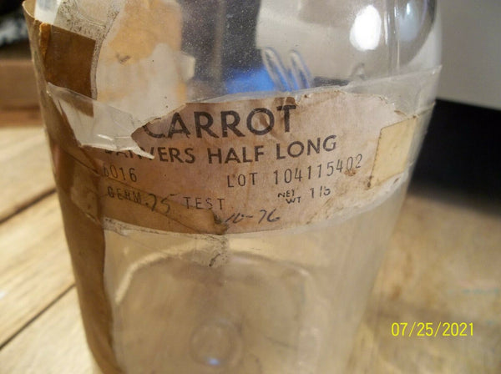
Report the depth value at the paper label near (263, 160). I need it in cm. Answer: In camera coordinates, the paper label near (263, 160) has a depth of 20.8cm.
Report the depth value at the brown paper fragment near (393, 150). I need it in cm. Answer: In camera coordinates, the brown paper fragment near (393, 150) has a depth of 22.8cm.
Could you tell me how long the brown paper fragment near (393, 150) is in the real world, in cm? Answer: The estimate for the length of the brown paper fragment near (393, 150) is 2.4cm.
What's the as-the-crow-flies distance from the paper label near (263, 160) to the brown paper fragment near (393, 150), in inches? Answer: Between the paper label near (263, 160) and the brown paper fragment near (393, 150), the distance is 1.7in.
